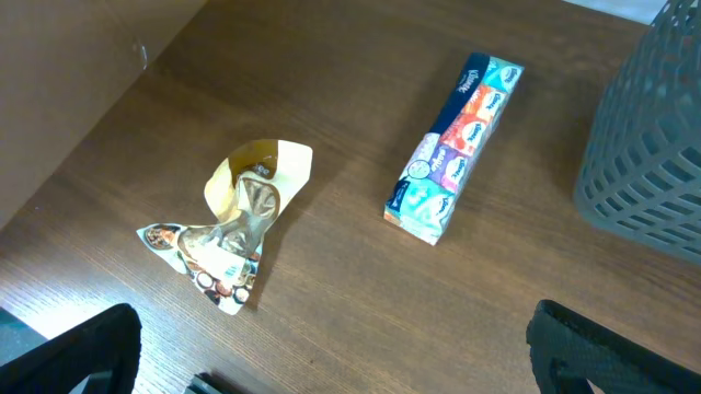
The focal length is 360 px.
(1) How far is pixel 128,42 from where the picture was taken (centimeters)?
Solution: 52.8 centimeters.
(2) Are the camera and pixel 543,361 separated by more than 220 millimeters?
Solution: No
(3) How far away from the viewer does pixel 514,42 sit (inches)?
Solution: Maybe 21.9 inches.
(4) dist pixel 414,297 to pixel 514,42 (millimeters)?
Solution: 428 millimeters
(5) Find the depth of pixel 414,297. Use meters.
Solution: The depth is 0.420 meters.
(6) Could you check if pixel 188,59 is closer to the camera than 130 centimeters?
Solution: Yes
